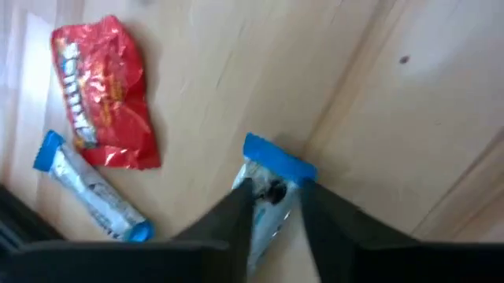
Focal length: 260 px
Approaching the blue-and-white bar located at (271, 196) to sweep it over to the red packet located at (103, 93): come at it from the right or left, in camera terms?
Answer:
right
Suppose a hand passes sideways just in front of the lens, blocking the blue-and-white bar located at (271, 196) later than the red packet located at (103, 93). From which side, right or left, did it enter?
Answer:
left
